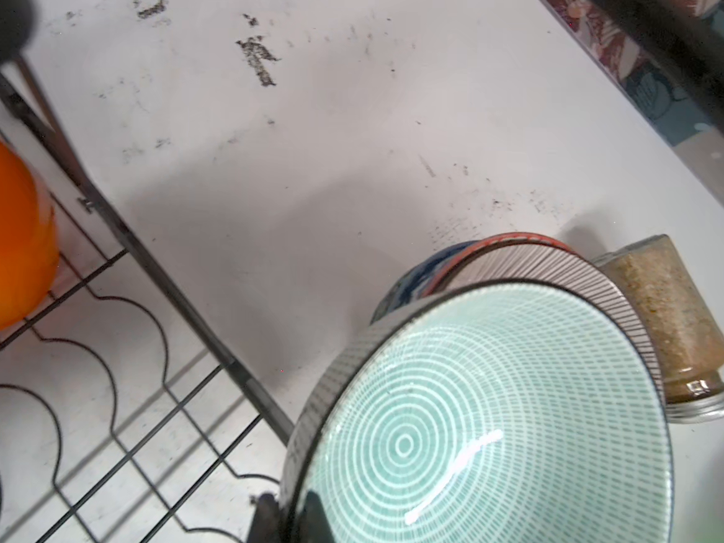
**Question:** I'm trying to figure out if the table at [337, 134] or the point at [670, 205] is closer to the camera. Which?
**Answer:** The table at [337, 134].

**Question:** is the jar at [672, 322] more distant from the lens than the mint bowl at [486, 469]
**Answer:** Yes.

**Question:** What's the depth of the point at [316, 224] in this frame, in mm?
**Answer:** 308 millimeters.

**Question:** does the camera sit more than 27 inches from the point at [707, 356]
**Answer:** No.

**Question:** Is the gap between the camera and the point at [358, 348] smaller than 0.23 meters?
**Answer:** Yes.

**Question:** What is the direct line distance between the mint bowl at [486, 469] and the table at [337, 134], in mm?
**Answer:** 255 millimeters.

